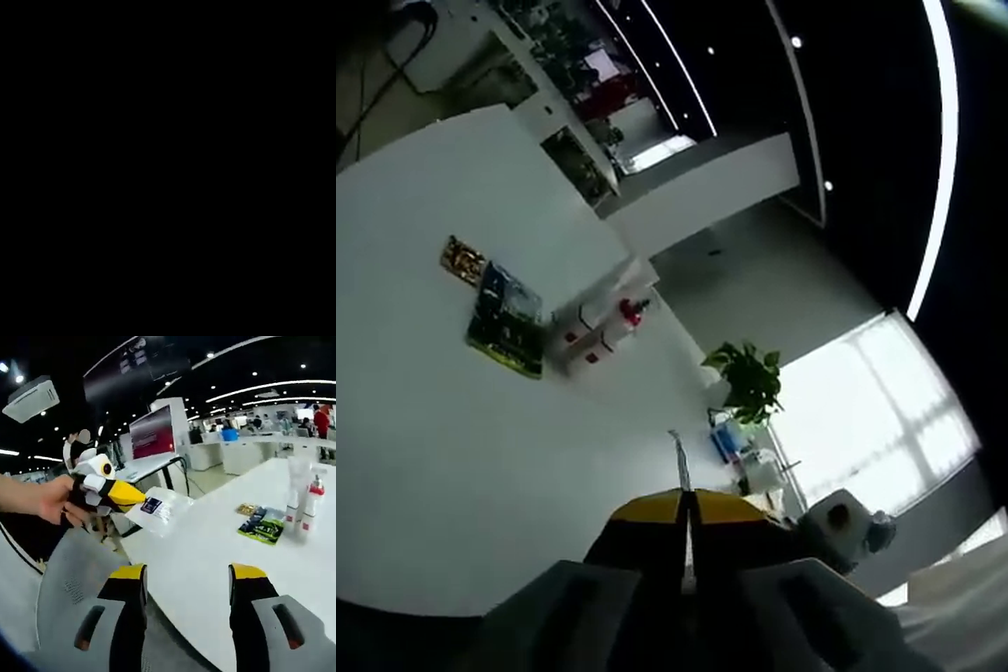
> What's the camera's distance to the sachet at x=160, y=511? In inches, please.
6.6 inches.
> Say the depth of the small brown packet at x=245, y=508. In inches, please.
17.1 inches.
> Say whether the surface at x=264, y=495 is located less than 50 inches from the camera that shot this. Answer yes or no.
Yes.
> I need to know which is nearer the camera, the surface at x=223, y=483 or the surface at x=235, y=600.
The surface at x=235, y=600.
